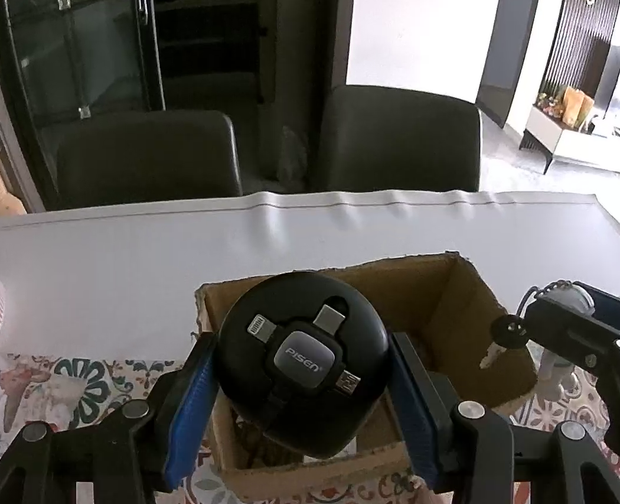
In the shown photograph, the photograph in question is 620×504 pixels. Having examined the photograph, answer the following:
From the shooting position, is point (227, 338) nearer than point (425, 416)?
No

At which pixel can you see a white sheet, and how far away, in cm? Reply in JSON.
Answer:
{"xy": [189, 254], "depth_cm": 49.9}

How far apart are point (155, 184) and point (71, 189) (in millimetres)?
182

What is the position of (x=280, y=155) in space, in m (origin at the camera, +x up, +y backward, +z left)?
(0.470, -1.730, 0.142)

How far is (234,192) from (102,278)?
10.72 inches

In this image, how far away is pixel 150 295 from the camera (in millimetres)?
442

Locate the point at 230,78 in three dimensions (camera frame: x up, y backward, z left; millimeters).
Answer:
(1528, -2885, 694)

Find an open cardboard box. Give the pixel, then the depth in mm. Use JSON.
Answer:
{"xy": [478, 314], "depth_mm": 295}

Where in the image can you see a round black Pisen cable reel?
(300, 367)

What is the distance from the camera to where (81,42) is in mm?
1061

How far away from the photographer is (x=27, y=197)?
137.8 centimetres

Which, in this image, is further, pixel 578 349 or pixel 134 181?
pixel 134 181

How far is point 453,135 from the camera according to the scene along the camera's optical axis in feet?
2.460

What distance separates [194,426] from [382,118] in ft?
2.473

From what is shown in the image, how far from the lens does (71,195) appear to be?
58.6 cm

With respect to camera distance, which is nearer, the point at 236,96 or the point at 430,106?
the point at 430,106

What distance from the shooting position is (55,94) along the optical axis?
1.189 m

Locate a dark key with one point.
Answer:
[506,329]

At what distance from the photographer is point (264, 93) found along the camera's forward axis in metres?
1.517

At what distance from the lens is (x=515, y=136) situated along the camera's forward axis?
253.7cm

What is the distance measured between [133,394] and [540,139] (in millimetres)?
2825
